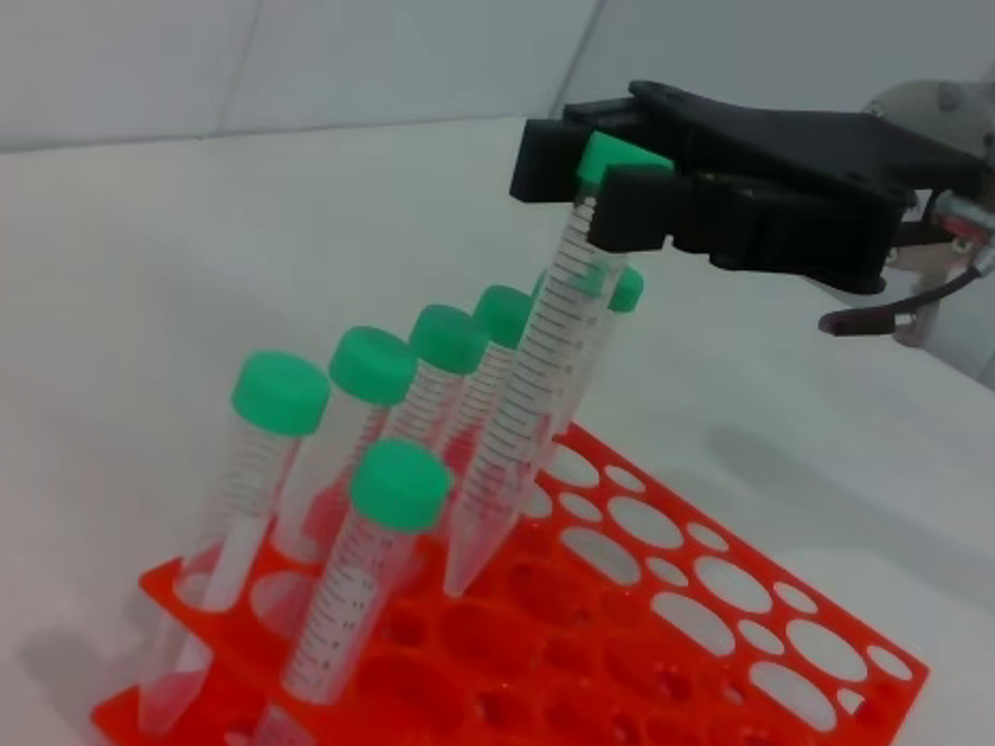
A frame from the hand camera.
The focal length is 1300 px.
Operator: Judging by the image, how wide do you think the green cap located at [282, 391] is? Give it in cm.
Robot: 2.1 cm
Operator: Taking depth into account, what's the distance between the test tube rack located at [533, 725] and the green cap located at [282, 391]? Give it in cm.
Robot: 11.0 cm
